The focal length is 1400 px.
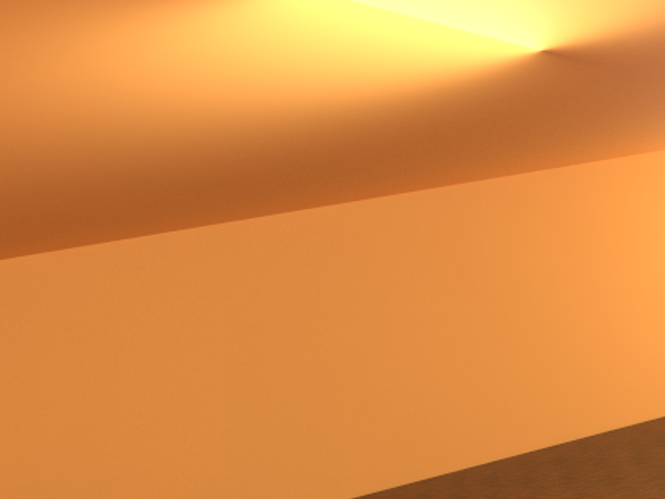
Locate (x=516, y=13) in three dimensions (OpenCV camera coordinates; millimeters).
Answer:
(561, -717, 4219)

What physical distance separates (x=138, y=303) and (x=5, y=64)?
4438mm

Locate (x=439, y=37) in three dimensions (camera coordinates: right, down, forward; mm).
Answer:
(333, -660, 4335)

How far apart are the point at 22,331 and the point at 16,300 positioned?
0.18 m

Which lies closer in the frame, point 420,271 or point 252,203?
point 252,203

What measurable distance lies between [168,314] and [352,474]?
1.43 meters

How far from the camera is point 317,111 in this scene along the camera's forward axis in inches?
205

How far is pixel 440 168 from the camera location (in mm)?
7765

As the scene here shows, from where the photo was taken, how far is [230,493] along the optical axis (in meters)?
8.01

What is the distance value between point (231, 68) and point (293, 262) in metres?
4.18

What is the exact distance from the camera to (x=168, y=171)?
5909 millimetres

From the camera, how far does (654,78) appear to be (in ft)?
19.9

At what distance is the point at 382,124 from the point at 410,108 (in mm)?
272

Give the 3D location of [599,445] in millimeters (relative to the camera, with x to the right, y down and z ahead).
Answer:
(1546, 1136, 8096)

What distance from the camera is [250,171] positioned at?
21.0ft

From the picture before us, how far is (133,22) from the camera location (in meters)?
3.47

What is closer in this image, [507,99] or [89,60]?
[89,60]

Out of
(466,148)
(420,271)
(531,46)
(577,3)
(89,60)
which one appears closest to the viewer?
(89,60)

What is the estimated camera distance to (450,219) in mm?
8717

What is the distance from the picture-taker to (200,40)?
377 centimetres

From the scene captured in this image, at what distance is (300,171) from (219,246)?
1.59 m

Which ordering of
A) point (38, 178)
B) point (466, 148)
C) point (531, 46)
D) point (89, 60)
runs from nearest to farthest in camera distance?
1. point (89, 60)
2. point (531, 46)
3. point (38, 178)
4. point (466, 148)

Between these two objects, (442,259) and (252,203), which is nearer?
(252,203)
